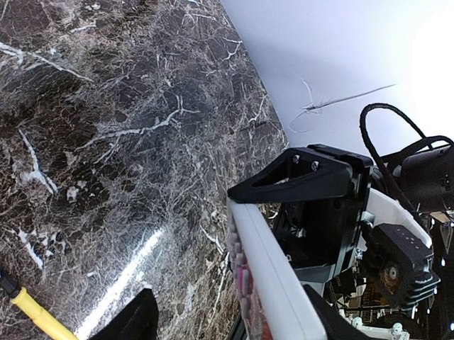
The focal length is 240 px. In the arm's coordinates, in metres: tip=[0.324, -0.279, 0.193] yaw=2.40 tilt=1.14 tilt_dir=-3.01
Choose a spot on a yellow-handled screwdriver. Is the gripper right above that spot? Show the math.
Yellow-handled screwdriver: pixel (47, 324)
Spot straight below the gripper: (74, 267)
Offset right in the image ≈ -0.032 m
Offset up in the image ≈ -0.054 m
Image right, in the arm's axes = (cos(yaw), sin(yaw)) = (cos(2.40), sin(2.40)) = (-0.737, 0.675)
Image up, in the arm's axes = (-sin(yaw), cos(yaw)) = (-0.675, -0.737)
Move = offset right · image right + offset up · image up = -0.032 · (-0.737, 0.675) + (-0.054) · (-0.675, -0.737) = (0.060, 0.018) m
Goal = tip + move = (0.324, -0.279) + (0.060, 0.018) = (0.384, -0.261) m
Length of the move = √(0.060² + 0.018²) = 0.063 m
Lined up (within 0.02 m)? 0.063 ≥ 0.02, so no
